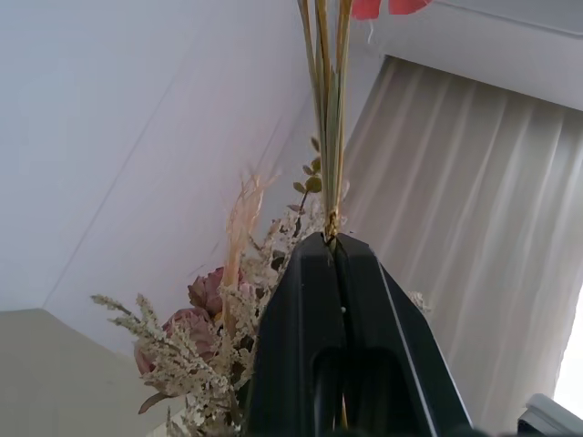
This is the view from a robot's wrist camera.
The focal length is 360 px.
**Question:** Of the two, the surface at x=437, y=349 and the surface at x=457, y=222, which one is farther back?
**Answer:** The surface at x=457, y=222.

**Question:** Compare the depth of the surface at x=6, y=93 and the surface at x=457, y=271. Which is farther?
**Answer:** The surface at x=457, y=271.

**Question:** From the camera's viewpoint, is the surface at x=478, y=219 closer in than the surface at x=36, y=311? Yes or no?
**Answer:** No.

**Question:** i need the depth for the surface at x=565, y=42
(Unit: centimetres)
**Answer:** 110.3 cm.

